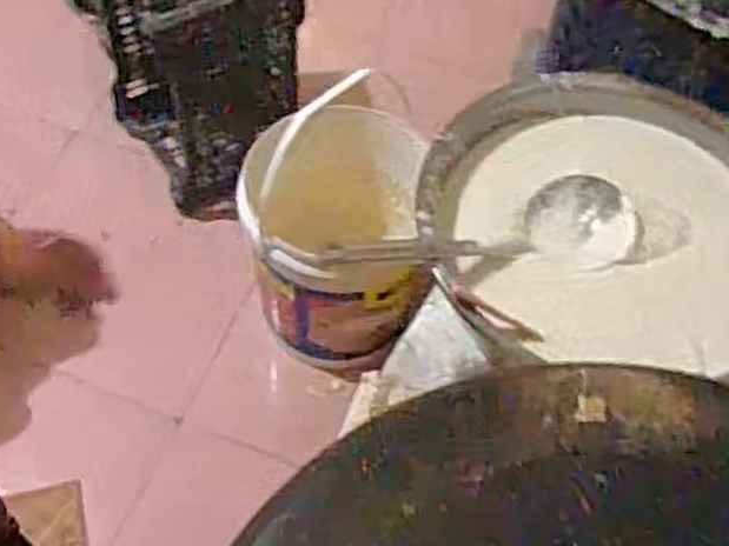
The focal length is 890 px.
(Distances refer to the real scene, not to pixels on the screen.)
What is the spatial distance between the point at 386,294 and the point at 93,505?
565 mm

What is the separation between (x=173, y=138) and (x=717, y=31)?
1126mm

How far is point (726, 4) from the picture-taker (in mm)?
958

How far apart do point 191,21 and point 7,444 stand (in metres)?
0.851

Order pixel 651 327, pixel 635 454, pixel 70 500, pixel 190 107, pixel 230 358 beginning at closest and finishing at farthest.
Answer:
pixel 635 454, pixel 651 327, pixel 70 500, pixel 230 358, pixel 190 107

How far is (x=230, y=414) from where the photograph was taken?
4.803 feet

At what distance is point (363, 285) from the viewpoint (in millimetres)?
1333

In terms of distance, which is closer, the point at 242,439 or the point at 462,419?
the point at 462,419

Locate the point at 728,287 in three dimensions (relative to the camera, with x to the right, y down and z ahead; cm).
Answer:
(34.1, 1.4, 84.6)

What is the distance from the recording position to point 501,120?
1012 mm

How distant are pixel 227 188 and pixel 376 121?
0.439 m

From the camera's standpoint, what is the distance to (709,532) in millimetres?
515

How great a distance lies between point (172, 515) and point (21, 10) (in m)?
1.172

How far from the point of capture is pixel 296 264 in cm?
129.7

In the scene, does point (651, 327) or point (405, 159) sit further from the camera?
point (405, 159)

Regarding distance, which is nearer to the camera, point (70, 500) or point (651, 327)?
point (651, 327)

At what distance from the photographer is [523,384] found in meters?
0.590

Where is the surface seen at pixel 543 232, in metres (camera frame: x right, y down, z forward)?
(0.186, -0.042, 0.929)

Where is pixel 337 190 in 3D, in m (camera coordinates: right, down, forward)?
(-0.044, -0.133, 1.423)

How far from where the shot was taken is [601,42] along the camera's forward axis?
1029 millimetres

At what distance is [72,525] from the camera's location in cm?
135.6

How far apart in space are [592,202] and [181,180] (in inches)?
40.81

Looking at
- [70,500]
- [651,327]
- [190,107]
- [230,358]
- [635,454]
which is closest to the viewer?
[635,454]
